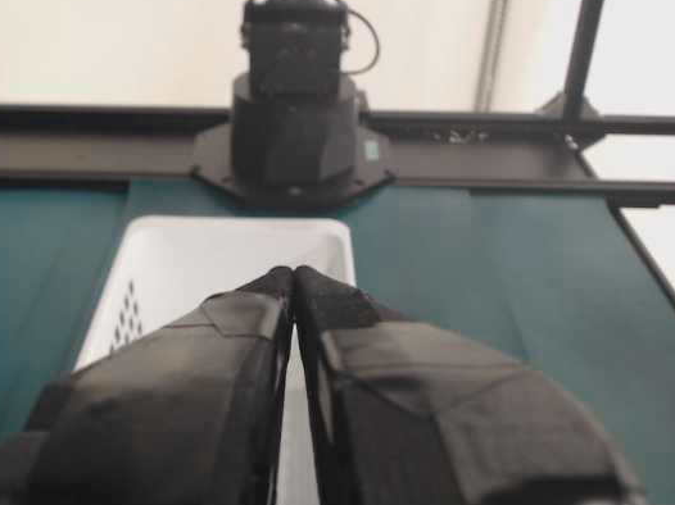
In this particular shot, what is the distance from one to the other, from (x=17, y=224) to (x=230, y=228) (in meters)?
0.28

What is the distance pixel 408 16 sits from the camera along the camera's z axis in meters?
1.43

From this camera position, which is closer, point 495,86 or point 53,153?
point 53,153

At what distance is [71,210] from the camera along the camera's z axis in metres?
0.69

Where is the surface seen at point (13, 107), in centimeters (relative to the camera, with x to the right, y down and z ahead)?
(-32.7, -14.7, 80.2)

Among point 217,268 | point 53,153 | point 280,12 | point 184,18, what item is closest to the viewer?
point 217,268

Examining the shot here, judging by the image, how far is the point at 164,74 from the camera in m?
1.49

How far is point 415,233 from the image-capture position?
65.8 centimetres

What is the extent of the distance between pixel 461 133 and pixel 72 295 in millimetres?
423

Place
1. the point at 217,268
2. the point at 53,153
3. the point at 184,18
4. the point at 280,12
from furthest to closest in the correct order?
the point at 184,18 → the point at 53,153 → the point at 280,12 → the point at 217,268

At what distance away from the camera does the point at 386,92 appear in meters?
1.50

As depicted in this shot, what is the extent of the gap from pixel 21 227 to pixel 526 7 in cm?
105.1

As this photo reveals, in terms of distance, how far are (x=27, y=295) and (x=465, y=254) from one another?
0.33 metres

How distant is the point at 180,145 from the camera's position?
776 mm

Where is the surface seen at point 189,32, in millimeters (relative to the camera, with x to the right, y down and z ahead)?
(-266, -396, 1443)

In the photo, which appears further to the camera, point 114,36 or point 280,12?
point 114,36

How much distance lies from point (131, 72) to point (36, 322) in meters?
1.03

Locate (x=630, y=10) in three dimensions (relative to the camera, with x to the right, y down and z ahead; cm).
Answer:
(49.5, -40.9, 137.9)

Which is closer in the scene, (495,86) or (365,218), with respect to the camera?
(365,218)

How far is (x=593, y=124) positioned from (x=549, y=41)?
0.71 metres

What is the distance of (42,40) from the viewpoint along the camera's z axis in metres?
1.45

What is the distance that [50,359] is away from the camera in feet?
1.69

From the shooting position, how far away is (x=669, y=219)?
1382 mm
